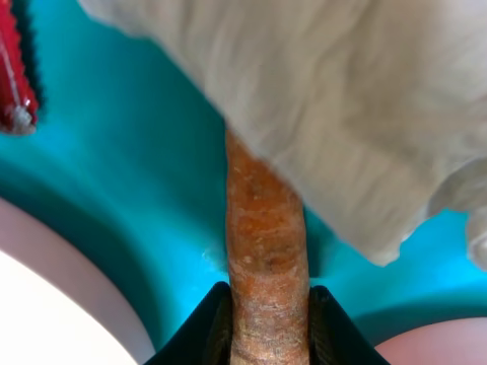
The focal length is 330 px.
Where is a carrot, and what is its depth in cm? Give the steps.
Location: (266, 229)
Edges: (227, 249), (305, 247)
Size in the image = √((305 - 227)² + (249 - 247)²) = 78 px
Physical size ≈ 1.9 cm
Distance = focal length · physical size / size in the image = 330 · 1.9 / 78 = 8.0 cm
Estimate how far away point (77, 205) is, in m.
0.09
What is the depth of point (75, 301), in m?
0.08
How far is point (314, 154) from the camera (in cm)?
7.0
